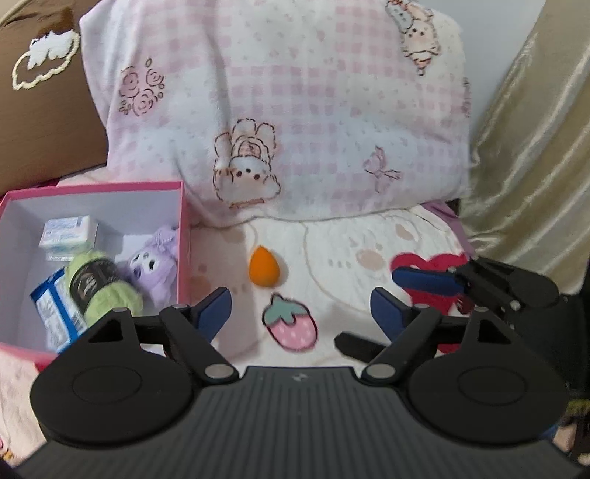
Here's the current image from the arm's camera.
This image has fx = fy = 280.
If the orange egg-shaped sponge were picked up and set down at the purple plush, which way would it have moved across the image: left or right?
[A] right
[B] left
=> [B]
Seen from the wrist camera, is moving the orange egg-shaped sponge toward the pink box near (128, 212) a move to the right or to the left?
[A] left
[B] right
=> [A]
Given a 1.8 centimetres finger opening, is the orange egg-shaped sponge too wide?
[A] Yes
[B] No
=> [A]
